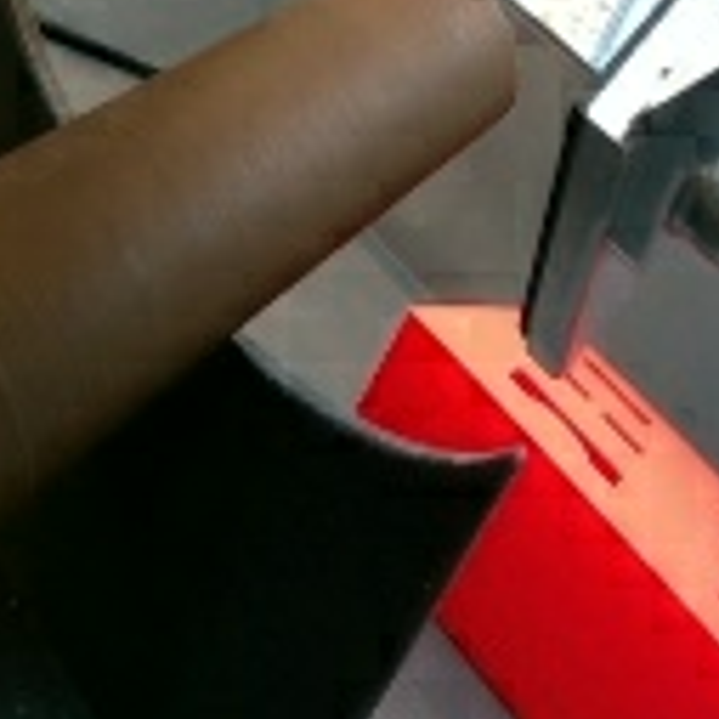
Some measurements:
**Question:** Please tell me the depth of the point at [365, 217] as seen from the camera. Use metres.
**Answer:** 0.13 m.

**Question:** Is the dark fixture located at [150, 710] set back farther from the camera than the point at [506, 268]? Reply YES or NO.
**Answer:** NO.

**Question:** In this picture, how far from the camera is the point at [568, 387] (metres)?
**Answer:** 0.34 m.

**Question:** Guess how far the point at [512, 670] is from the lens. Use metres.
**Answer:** 0.25 m.

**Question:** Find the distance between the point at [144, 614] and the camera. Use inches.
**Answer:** 5 in.

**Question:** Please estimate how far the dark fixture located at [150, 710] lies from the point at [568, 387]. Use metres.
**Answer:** 0.24 m.

